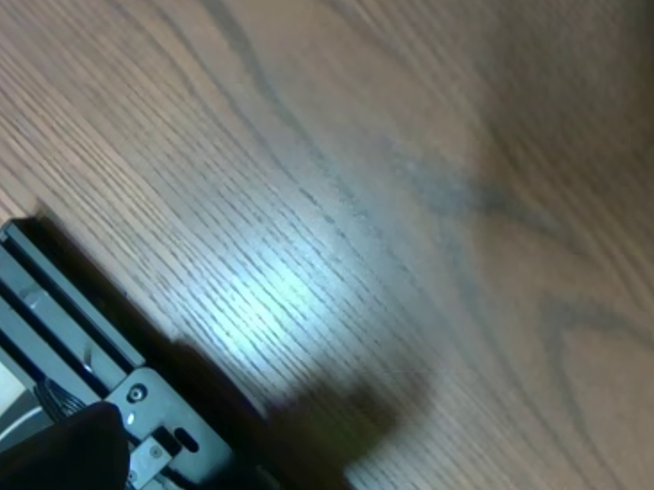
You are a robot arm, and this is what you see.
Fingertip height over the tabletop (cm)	22
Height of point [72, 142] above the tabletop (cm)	0
